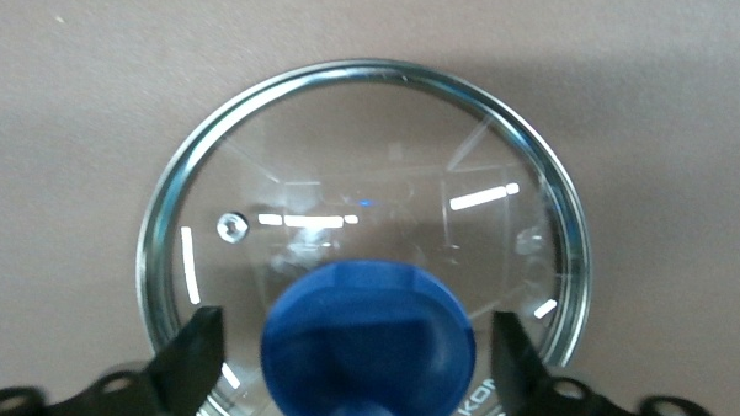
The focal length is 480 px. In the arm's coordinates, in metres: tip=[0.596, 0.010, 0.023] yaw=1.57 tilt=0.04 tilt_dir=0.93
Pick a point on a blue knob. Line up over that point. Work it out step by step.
Blue knob: pixel (368, 340)
Where the gripper would land: (358, 340)
Error right in the image ≈ 0.004 m
Error up in the image ≈ 0.016 m
Image right, in the arm's axes = (cos(yaw), sin(yaw)) = (cos(1.57), sin(1.57)) = (0.001, 1.000)
Image up, in the arm's axes = (-sin(yaw), cos(yaw)) = (-1.000, 0.001)
Move = error right * image right + error up * image up = 0.004 * (0.001, 1.000) + 0.016 * (-1.000, 0.001) = (-0.016, 0.004) m
New position = tip + move = (0.596, 0.010) + (-0.016, 0.004) = (0.580, 0.014) m
Length of the move = sqrt((-0.016)^2 + 0.004^2) = 0.016 m
Already lined up (within 0.02 m)? 0.016 < 0.02, so yes
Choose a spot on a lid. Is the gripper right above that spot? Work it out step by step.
Lid: pixel (350, 160)
Where the gripper would land: (358, 340)
Error right in the image ≈ -0.002 m
Error up in the image ≈ 0.060 m
Image right, in the arm's axes = (cos(yaw), sin(yaw)) = (cos(1.57), sin(1.57)) = (0.001, 1.000)
Image up, in the arm's axes = (-sin(yaw), cos(yaw)) = (-1.000, 0.001)
Move = error right * image right + error up * image up = -0.002 * (0.001, 1.000) + 0.060 * (-1.000, 0.001) = (-0.060, -0.002) m
New position = tip + move = (0.596, 0.010) + (-0.060, -0.002) = (0.536, 0.008) m
Length of the move = sqrt((-0.060)^2 + (-0.002)^2) = 0.060 m
Lined up (within 0.02 m)? 0.060 >= 0.02, so no
